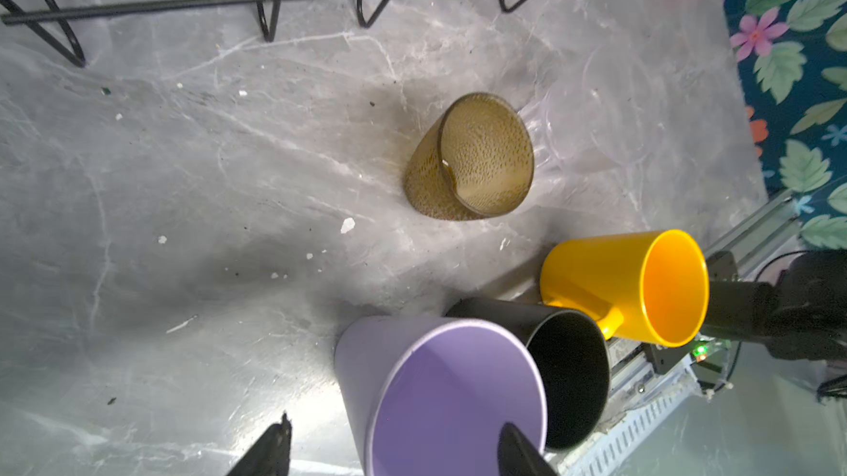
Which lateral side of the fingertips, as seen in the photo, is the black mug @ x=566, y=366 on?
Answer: right
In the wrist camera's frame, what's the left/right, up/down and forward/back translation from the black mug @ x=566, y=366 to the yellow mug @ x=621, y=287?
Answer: 3.9 cm to the right; 5.4 cm up; 0.3 cm back
